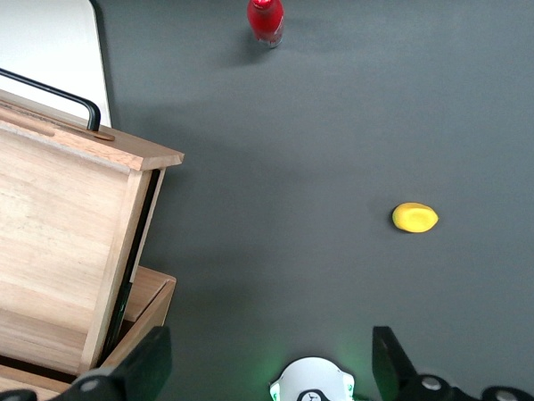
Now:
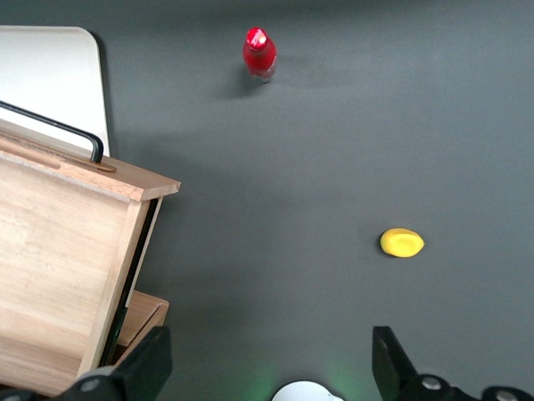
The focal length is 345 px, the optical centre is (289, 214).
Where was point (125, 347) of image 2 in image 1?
[131, 324]
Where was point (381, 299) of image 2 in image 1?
[392, 276]
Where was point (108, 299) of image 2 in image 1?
[111, 274]
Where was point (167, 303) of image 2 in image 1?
[174, 279]
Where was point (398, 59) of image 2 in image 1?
[414, 20]
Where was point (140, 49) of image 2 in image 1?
[139, 13]
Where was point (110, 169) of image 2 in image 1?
[107, 137]
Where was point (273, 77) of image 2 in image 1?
[280, 41]
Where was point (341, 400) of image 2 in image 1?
[351, 376]
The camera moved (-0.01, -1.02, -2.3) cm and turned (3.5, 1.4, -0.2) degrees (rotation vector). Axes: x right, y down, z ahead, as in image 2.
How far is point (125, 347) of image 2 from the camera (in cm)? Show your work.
Same point in image 1: (131, 324)
Lens distortion: small
Without the rotation = (131, 324) rotated by (-3.5, -1.4, 0.2) degrees = (117, 349)
Disparity in x = 117 - 125 = -8 px, too small to triangulate
Depth: about 55.5 cm
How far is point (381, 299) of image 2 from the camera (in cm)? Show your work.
Same point in image 1: (392, 276)
Lens distortion: small
Without the rotation = (392, 276) rotated by (-3.5, -1.4, 0.2) degrees = (384, 298)
Disparity in x = 384 - 381 = 3 px, too small to triangulate
Depth: about 75.1 cm
